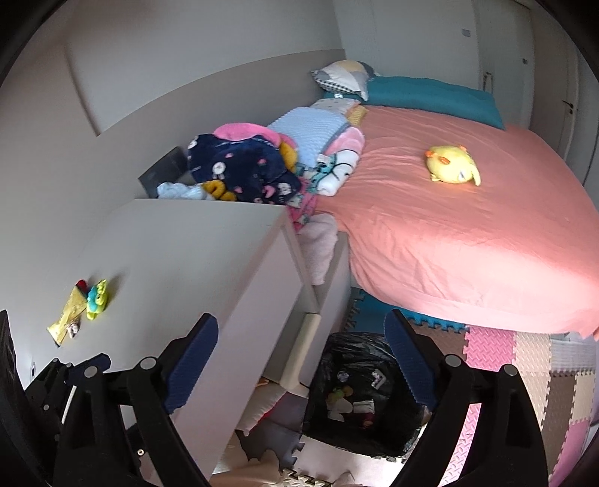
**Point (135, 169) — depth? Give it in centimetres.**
48.6 centimetres

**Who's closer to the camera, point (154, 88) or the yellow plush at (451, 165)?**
point (154, 88)

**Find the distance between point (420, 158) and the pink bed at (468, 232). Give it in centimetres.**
43.4 centimetres

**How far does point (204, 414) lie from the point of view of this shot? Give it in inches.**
8.1 inches

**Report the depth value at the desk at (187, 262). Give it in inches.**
11.2 inches

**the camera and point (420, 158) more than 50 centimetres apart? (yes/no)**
yes

